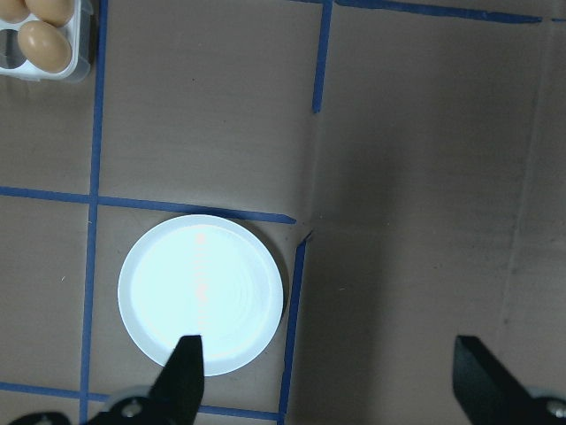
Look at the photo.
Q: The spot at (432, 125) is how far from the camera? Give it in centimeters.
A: 44.2 cm
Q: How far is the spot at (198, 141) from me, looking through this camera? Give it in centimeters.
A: 44.9 cm
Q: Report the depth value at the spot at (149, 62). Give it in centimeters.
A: 44.1 cm
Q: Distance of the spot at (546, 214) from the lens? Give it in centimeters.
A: 44.9 cm
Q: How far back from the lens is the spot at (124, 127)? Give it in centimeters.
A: 44.9 cm
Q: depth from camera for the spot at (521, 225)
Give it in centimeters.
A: 45.1 cm
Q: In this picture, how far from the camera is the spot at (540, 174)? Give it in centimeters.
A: 44.5 cm
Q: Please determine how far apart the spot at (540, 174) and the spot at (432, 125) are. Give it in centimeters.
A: 13.0 cm
